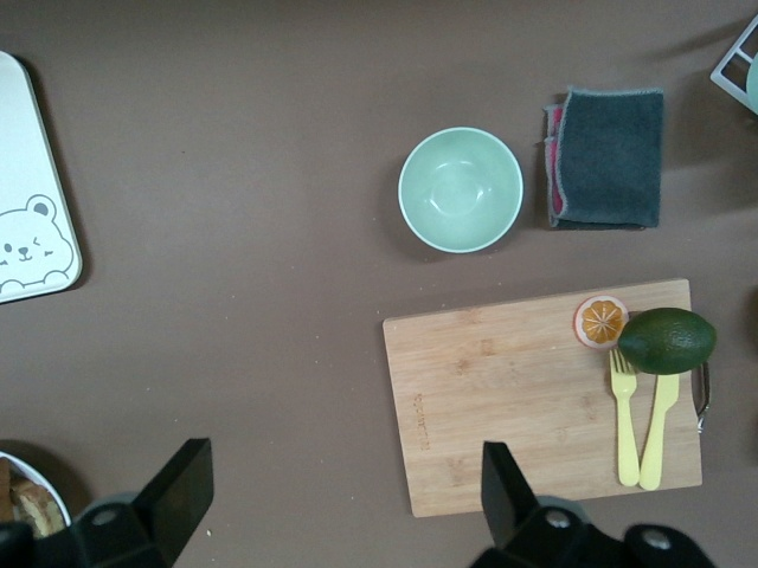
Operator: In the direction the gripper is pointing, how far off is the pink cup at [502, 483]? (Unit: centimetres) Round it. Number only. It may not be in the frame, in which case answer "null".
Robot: null
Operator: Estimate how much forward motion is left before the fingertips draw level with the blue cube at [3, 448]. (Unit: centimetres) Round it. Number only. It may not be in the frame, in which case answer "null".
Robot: null
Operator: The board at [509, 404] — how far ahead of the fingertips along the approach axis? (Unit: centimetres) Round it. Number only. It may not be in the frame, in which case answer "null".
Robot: 33
